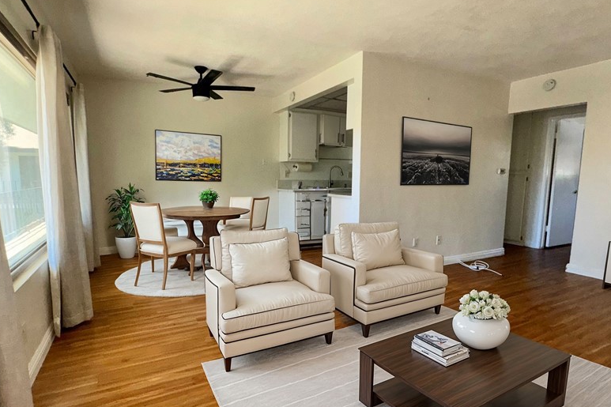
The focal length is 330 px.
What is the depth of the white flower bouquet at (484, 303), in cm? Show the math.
Opposite edges: (459, 303), (510, 307)
Real span ≈ 27.4 cm
Span in the image = √((510 - 459)² + (307 - 303)²) = 51 px
Depth = focal length · real span / span in the image = 330 · 27.4 / 51 = 177.3 cm
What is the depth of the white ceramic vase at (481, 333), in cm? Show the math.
Opposite edges: (452, 325), (509, 333)
Real span ≈ 30.8 cm
Span in the image = √((509 - 452)² + (333 - 325)²) = 58 px
Depth = focal length · real span / span in the image = 330 · 30.8 / 58 = 175.2 cm
